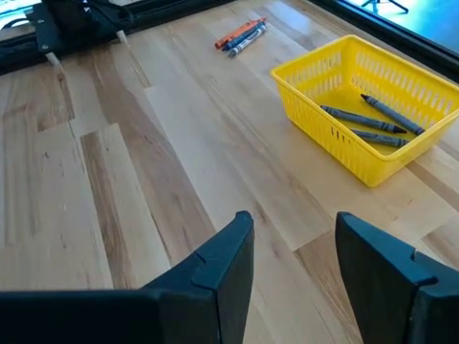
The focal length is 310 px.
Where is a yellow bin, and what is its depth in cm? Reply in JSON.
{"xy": [347, 70], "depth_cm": 35.3}
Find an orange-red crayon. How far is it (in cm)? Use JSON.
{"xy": [251, 23], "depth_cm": 48.3}
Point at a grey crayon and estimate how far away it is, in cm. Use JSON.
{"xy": [403, 120], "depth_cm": 31.2}
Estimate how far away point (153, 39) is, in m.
0.492
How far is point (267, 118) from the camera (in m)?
0.349
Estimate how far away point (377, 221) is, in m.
0.255
